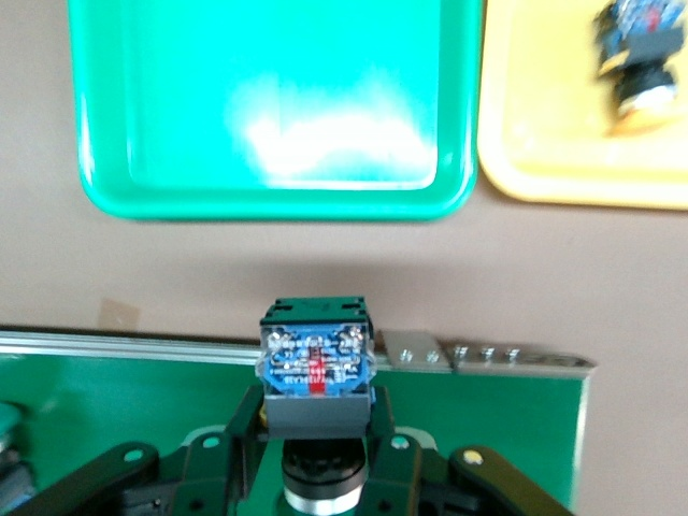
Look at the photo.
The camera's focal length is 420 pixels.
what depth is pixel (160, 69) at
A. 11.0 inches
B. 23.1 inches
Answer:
A. 11.0 inches
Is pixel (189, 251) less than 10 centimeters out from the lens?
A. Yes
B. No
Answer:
B. No
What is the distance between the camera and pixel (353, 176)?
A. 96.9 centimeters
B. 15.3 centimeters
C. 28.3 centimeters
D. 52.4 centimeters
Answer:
C. 28.3 centimeters
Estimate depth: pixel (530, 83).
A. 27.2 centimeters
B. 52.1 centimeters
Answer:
A. 27.2 centimeters
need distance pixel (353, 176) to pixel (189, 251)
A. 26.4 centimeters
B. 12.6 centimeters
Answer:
B. 12.6 centimeters
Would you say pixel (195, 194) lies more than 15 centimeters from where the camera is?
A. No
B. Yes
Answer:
B. Yes
